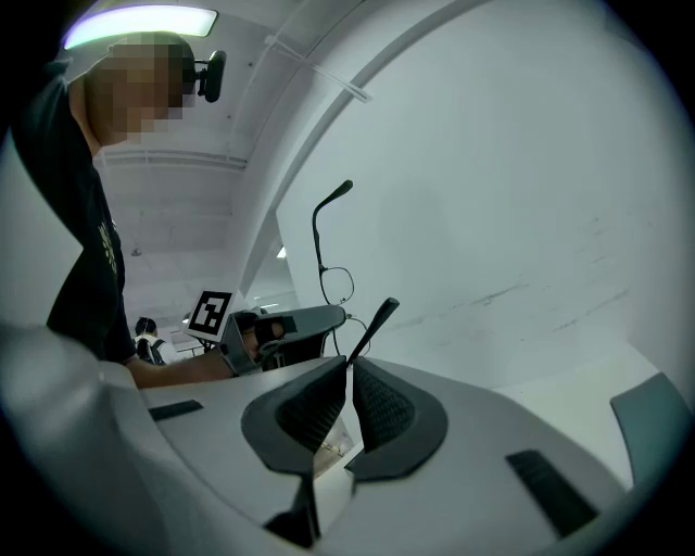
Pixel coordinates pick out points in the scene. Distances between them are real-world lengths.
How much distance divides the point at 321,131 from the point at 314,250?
2.315ft

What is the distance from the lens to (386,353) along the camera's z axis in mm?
639

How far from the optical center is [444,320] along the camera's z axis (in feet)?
1.54

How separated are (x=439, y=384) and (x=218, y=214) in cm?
373.1

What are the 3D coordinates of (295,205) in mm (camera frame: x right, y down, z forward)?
(-362, -466, 1010)

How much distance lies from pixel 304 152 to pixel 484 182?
0.98 m

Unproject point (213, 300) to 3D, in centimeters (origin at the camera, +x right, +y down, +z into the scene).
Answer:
(-16.4, 2.9, 16.1)

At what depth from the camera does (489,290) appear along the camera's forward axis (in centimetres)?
37.4

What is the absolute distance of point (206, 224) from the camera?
2651 millimetres

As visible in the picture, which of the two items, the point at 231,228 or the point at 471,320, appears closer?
the point at 471,320

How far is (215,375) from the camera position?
0.13 meters

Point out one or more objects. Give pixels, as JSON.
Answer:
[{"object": "wire-rimmed lens", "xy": [338, 286]}]

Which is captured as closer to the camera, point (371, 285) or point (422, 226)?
point (422, 226)

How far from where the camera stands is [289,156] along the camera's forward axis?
924mm

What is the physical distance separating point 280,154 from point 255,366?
5.110 ft

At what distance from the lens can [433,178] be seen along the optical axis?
1.446ft

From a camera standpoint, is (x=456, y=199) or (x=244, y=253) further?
(x=244, y=253)

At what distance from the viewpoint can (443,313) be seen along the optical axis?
472mm
